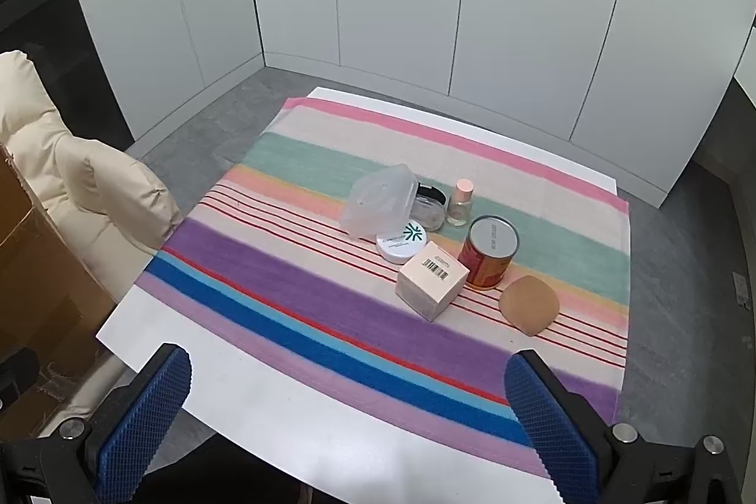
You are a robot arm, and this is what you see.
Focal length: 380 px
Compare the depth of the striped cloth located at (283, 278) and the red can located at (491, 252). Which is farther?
It would be the striped cloth.

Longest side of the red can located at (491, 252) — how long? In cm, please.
Approximately 8.0 centimetres.

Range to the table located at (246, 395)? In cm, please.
Maybe 32.7 centimetres.

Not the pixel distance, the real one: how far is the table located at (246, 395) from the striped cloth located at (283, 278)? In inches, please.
~5.2 inches

